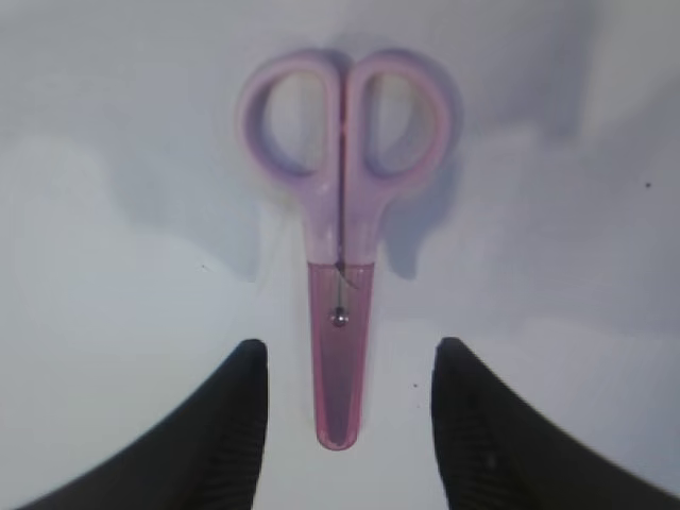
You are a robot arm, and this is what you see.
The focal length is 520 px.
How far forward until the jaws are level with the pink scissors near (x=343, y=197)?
0.034 m.

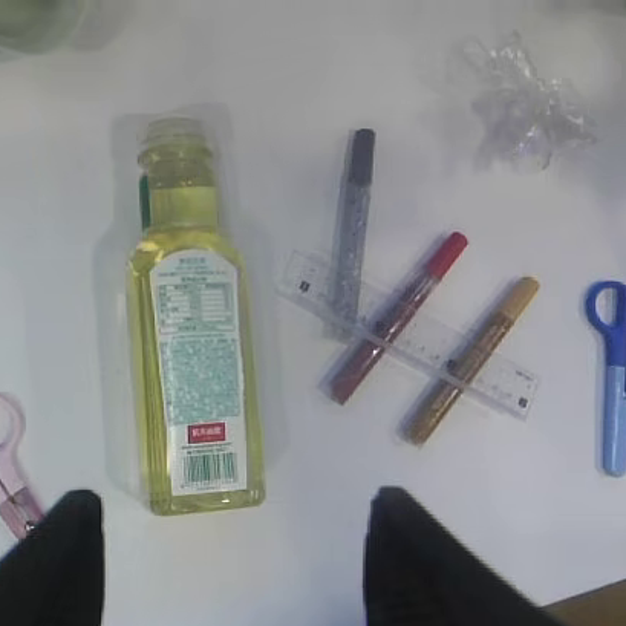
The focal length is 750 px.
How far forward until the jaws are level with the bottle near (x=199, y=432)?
0.219 m.

